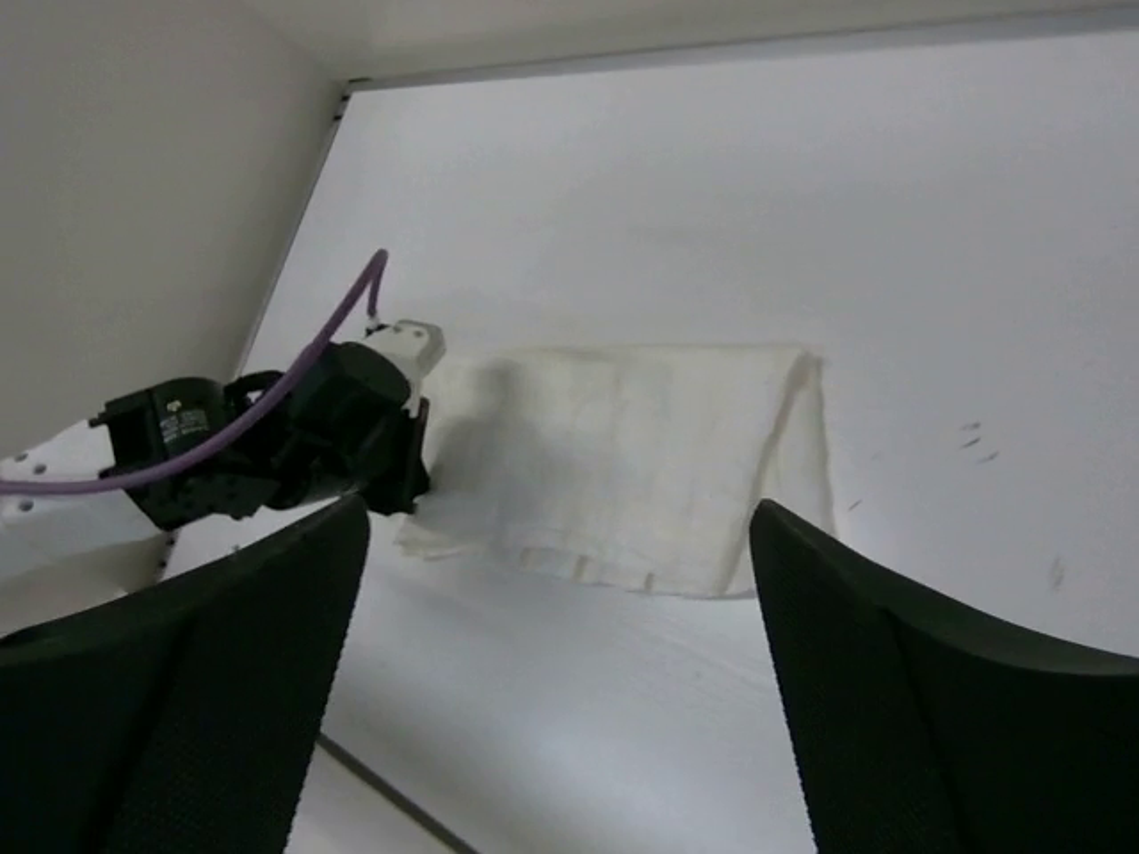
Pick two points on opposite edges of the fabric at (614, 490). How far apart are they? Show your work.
Real span: about 19.5 cm
Edges: (614, 347), (614, 584)
Span in the image = 584 - 347 = 237 px
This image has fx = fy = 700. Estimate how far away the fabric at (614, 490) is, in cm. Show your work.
Distance from the camera = focal length * real span / span in the image = 700 * 19.5 / 237 = 57.6 cm
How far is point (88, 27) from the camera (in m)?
0.728
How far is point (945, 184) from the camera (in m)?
0.493
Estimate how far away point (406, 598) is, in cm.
64.5
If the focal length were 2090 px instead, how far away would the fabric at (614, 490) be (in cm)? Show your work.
Distance from the camera = focal length * real span / span in the image = 2090 * 19.5 / 237 = 172.0 cm
